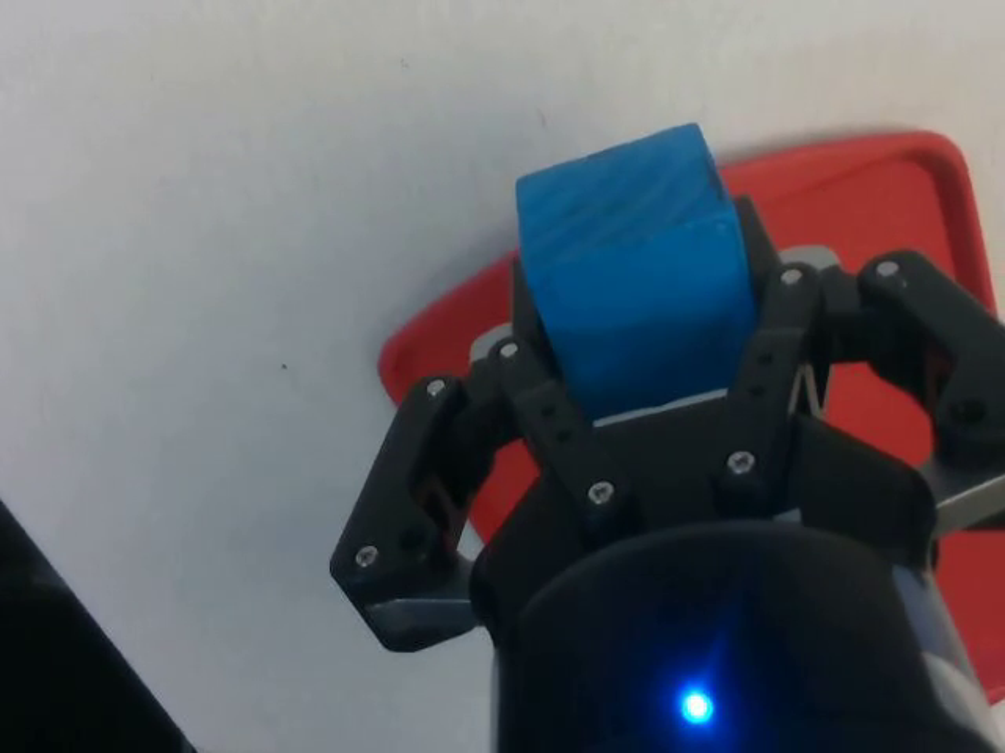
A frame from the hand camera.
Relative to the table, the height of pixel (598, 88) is 0.000 meters.
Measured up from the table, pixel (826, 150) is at 0.017 meters.
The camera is 0.371 meters above the table.
